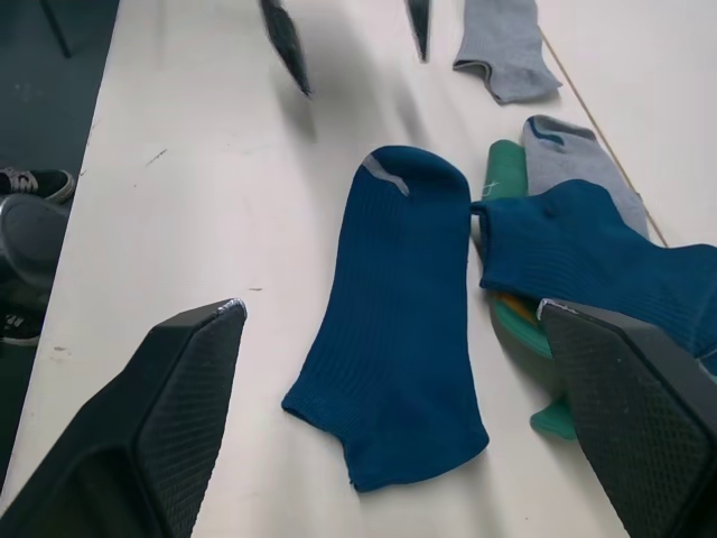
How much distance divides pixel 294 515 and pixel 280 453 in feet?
0.09

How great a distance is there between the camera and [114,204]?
0.829 feet

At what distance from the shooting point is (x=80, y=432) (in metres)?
0.06

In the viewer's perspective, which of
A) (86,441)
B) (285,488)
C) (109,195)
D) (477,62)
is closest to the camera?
(86,441)

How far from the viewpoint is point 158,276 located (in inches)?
9.15

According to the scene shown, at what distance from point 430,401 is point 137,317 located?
0.501ft

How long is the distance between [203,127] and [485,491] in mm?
272

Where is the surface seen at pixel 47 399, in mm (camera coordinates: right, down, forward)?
(-139, 60, 195)

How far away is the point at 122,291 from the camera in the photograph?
0.23 meters

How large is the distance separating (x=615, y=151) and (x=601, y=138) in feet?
0.05

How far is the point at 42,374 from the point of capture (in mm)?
199

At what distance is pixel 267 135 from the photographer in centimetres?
29.6

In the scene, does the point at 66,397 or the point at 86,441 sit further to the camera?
the point at 66,397

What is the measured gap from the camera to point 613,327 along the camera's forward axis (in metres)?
0.08

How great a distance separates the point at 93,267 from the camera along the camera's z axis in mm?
230

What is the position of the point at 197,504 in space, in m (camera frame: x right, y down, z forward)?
(-0.027, 0.041, 0.074)

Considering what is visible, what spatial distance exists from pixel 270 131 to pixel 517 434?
238 mm

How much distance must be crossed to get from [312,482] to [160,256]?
141mm

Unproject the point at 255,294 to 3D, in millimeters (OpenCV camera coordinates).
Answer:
(-54, 15, 234)

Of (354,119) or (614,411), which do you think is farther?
(354,119)

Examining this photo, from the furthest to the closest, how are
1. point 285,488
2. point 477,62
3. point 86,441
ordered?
1. point 477,62
2. point 285,488
3. point 86,441

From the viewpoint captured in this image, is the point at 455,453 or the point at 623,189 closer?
the point at 455,453

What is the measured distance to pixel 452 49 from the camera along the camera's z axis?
391 mm
